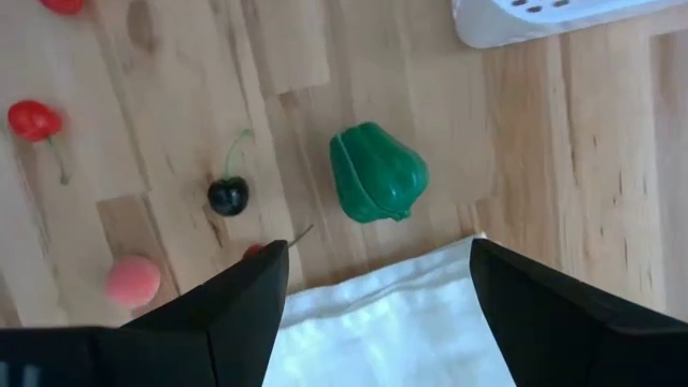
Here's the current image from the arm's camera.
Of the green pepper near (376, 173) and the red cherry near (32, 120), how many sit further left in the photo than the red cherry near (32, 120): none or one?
None.
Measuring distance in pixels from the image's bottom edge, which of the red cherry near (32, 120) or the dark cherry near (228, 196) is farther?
The red cherry.
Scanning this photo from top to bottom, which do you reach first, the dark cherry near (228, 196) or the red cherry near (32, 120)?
The red cherry.
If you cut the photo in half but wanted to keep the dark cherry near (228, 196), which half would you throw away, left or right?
Right.
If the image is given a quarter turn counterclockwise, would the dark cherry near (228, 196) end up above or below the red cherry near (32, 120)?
Above.
